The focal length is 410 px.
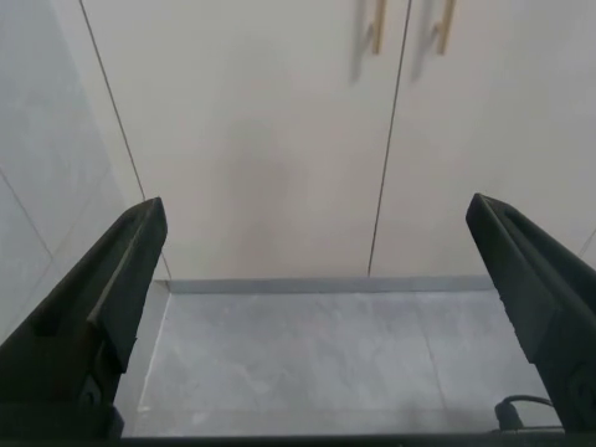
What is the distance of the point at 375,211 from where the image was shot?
0.700 meters

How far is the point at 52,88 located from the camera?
47.3 centimetres

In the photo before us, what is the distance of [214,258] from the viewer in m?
0.769

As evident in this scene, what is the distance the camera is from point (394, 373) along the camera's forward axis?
778 millimetres

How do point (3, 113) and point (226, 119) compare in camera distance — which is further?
point (226, 119)

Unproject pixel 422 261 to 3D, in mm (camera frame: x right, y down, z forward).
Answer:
(243, 74, 795)

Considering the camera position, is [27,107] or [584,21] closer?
[27,107]

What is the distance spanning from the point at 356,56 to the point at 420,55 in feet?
0.269

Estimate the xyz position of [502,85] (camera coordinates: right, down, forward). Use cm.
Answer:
(28.1, -19.1, 56.2)

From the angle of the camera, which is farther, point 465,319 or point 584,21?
point 465,319

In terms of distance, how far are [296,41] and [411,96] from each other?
0.176m

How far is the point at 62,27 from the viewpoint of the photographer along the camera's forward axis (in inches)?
18.97

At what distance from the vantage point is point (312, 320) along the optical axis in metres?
0.860

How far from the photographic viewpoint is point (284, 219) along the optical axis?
70.7 centimetres

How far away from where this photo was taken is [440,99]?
22.54 inches

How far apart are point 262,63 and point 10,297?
15.68 inches

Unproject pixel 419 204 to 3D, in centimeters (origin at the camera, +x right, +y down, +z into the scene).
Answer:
(20.6, -3.3, 69.7)

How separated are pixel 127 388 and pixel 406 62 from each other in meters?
0.684

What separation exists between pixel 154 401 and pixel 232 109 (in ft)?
1.784

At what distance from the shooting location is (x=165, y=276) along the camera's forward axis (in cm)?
80.5

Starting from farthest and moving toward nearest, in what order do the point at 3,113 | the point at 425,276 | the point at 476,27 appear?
1. the point at 425,276
2. the point at 476,27
3. the point at 3,113

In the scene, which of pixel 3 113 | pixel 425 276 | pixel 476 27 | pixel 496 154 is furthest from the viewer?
pixel 425 276

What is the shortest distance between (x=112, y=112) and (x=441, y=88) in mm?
461
